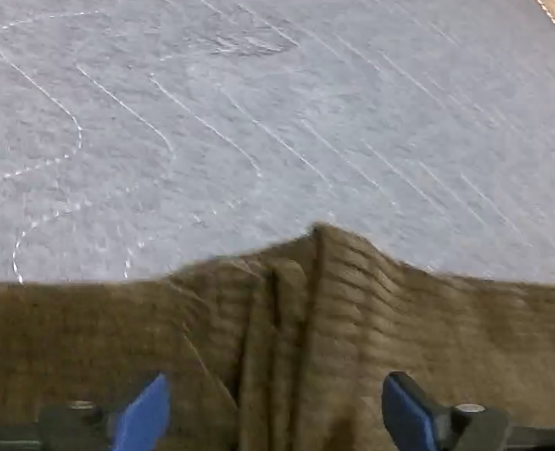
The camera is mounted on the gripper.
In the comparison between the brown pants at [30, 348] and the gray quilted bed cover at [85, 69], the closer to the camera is the brown pants.
